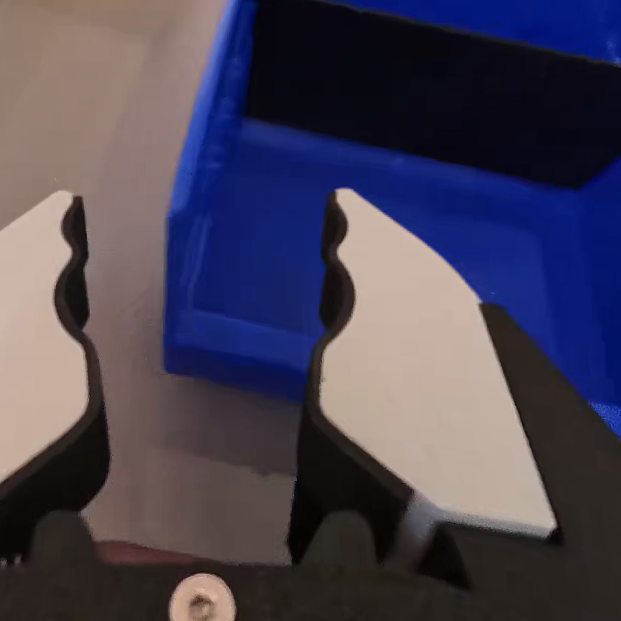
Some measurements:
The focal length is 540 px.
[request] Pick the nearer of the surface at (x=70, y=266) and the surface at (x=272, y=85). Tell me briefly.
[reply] The surface at (x=70, y=266) is nearer the lens.
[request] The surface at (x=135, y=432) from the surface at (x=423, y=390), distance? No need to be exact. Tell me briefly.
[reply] They're about 15 centimetres apart.
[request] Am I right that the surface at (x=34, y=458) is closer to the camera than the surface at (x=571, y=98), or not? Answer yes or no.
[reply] yes
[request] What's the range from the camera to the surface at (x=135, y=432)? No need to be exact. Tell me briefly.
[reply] 20 centimetres.
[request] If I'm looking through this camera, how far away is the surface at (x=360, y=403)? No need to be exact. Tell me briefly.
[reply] The camera is 8 centimetres from the surface at (x=360, y=403).
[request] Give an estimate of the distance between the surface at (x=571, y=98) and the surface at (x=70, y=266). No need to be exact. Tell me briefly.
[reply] It comes to 25 centimetres.
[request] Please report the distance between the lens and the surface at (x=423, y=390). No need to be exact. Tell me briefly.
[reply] About 8 centimetres from the camera.
